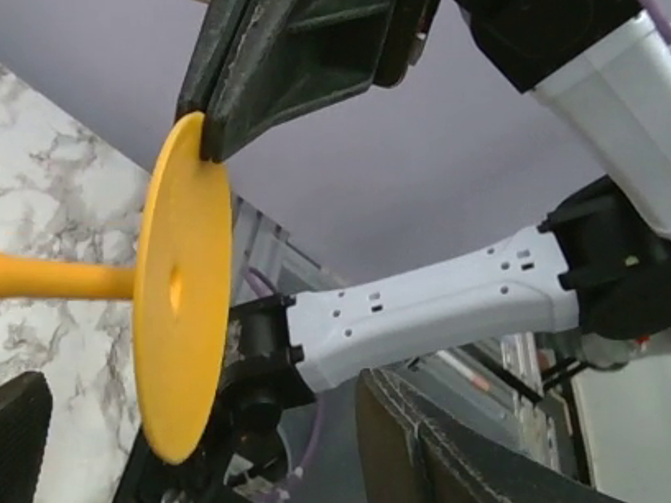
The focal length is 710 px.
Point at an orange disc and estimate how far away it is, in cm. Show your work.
Pixel: (183, 286)
Endpoints: (173, 462), (191, 114)
Apparent span = sqrt((191 - 173)^2 + (462 - 114)^2) = 348 px
Real span ≈ 7.4 cm
Distance = focal length * real span / apparent span = 710 * 7.4 / 348 = 15.1 cm
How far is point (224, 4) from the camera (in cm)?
16.1
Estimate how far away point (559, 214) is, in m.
0.48
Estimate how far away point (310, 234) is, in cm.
86.0
